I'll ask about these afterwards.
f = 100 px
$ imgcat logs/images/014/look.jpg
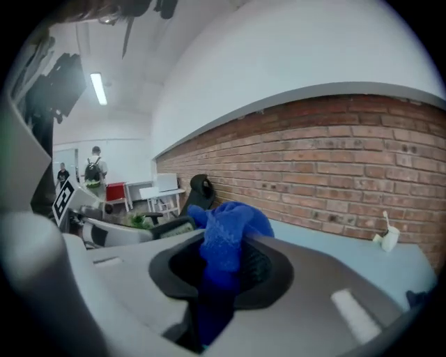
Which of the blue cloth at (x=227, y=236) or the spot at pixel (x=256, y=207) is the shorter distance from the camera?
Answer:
The blue cloth at (x=227, y=236)
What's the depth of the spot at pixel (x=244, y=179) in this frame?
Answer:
29.2 inches
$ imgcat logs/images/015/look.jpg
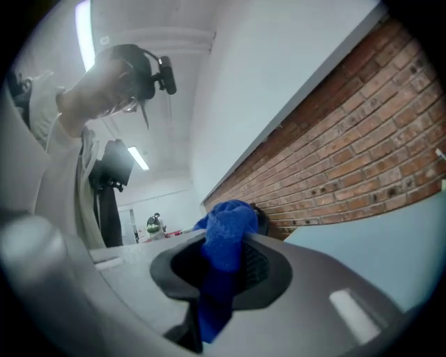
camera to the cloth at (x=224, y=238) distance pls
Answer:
3.1 inches
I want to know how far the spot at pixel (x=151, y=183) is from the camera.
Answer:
124.7 inches
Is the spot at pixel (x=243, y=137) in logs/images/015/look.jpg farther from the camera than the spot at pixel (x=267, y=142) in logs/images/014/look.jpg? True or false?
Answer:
True
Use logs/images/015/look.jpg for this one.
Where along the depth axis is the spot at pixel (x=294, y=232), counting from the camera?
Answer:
22.3 inches
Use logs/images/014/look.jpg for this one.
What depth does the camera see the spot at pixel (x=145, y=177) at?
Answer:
106.2 inches
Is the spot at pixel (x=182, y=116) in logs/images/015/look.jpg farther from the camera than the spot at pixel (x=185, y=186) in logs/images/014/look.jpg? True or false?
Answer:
True
